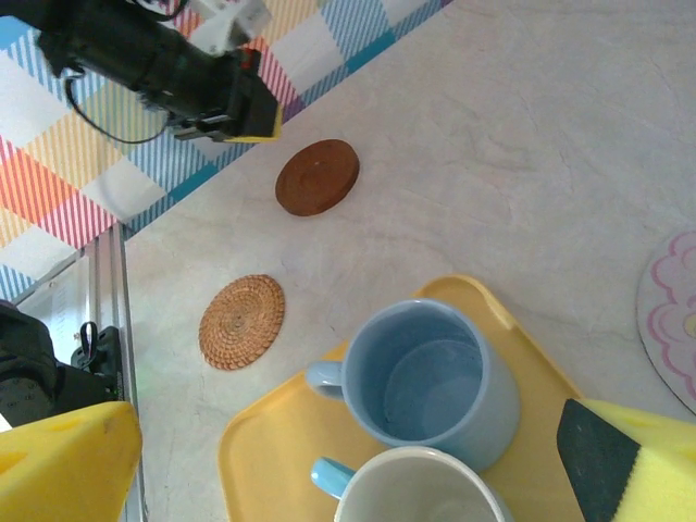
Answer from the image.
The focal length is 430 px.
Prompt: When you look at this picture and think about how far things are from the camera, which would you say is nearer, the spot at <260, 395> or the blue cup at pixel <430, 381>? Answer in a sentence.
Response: The blue cup at pixel <430, 381> is nearer the lens.

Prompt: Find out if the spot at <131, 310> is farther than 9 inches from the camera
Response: Yes.

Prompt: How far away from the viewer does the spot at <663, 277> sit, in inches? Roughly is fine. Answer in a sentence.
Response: It's about 12 inches away.

